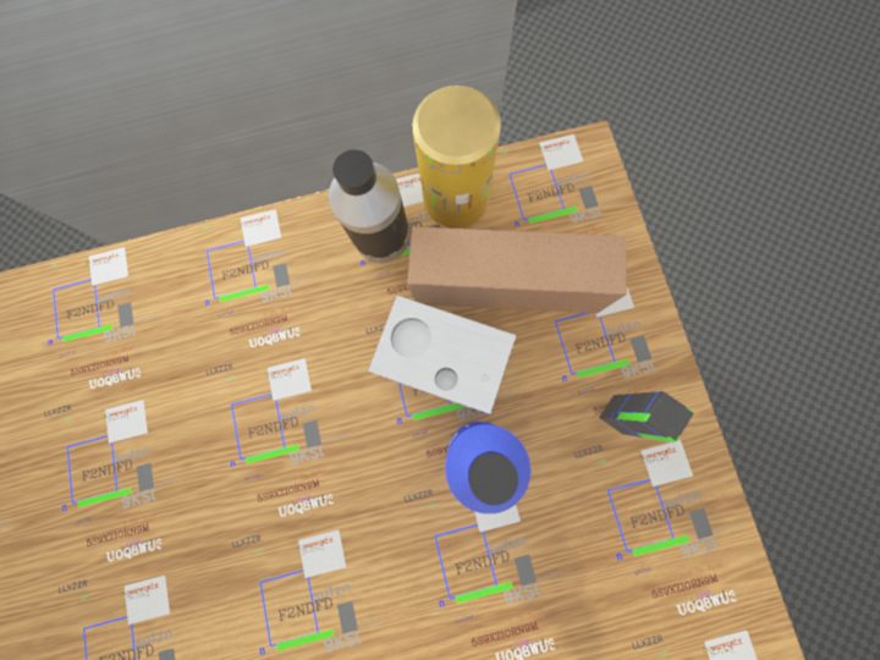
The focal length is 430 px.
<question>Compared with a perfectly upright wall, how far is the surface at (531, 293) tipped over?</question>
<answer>About 2°</answer>
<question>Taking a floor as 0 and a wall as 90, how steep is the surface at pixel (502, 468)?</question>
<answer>About 0°</answer>
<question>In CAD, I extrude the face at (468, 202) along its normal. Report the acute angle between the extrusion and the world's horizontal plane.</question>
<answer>About 0°</answer>
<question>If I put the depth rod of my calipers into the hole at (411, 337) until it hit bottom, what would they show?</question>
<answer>About 0.01m</answer>
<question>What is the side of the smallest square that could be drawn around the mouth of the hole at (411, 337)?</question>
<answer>About 0.03m</answer>
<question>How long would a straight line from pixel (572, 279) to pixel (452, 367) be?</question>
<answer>About 0.12m</answer>
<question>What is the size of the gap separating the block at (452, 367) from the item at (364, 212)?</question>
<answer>About 0.06m</answer>
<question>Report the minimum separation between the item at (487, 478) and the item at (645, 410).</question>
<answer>About 0.08m</answer>
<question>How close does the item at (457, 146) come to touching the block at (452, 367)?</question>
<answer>About 0.10m</answer>
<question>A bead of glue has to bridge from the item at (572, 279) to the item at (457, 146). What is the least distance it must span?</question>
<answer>About 0.03m</answer>
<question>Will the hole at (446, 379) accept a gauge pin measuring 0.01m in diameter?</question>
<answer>Yes</answer>
